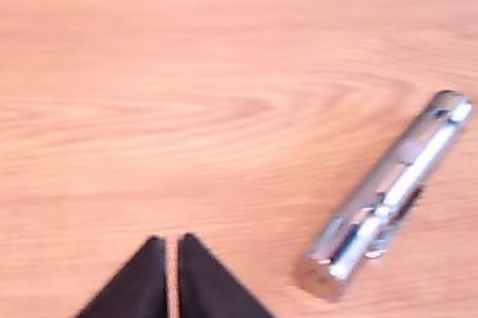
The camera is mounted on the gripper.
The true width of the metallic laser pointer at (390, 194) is 1.8cm.
